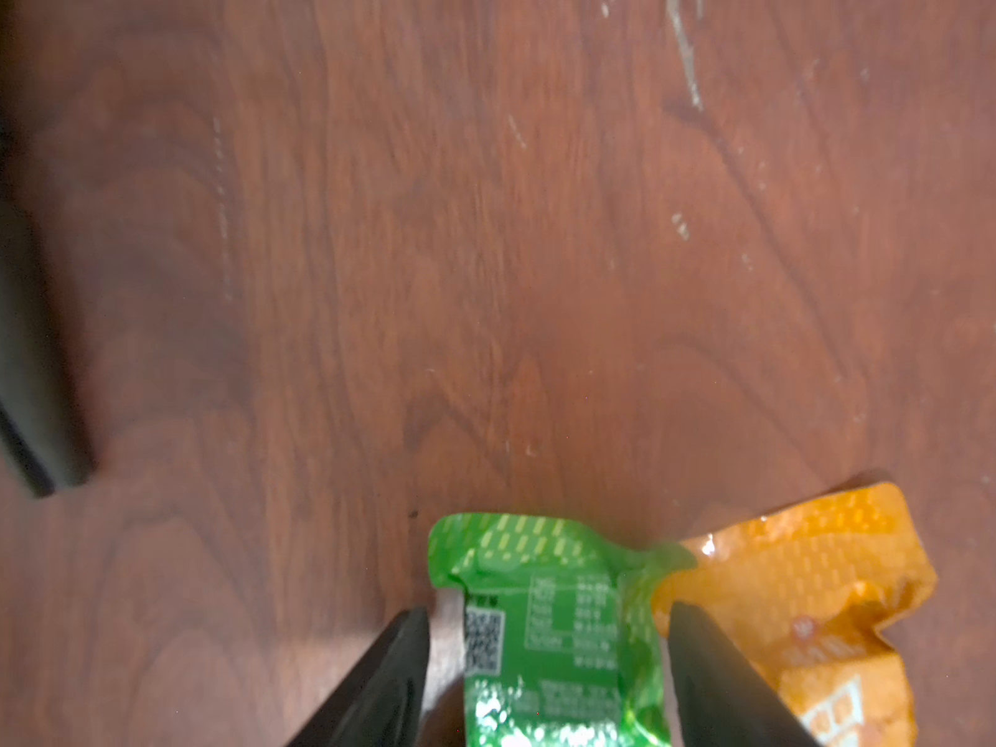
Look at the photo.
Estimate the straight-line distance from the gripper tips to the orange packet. 6.7 centimeters.
